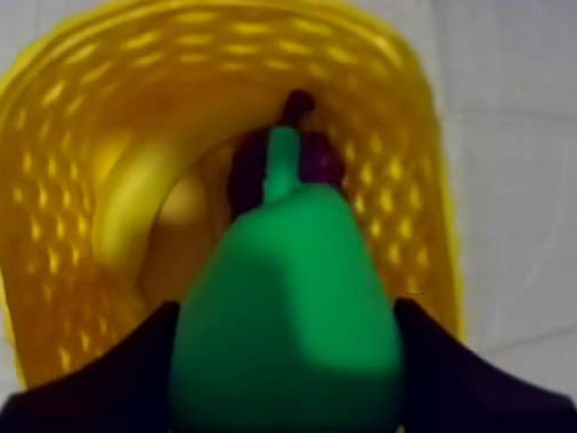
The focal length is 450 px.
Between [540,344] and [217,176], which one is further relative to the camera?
[540,344]

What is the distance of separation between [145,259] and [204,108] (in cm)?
8.1

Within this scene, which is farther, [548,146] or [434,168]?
[548,146]

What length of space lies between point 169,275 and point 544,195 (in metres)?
0.265

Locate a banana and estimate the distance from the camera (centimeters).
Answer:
(136,202), 20.8 centimeters

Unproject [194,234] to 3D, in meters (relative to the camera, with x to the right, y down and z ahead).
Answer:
(-0.051, 0.010, 0.238)

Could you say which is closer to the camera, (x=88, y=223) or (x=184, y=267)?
(x=88, y=223)

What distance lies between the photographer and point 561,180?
0.298 metres

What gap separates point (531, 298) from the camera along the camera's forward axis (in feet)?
0.960

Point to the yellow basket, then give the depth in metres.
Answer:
(44, 230), 0.165 metres

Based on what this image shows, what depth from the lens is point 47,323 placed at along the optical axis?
0.155 metres

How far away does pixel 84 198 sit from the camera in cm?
19.6

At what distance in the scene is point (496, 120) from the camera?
11.23 inches

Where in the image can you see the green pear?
[286, 324]

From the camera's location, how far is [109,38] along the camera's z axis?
0.156 m

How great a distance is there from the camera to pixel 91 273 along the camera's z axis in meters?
0.193

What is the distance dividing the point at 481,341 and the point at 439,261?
0.140 m

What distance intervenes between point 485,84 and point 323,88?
141mm

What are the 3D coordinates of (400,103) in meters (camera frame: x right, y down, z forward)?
(0.049, -0.050, 0.187)

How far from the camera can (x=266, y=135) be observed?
8.68 inches
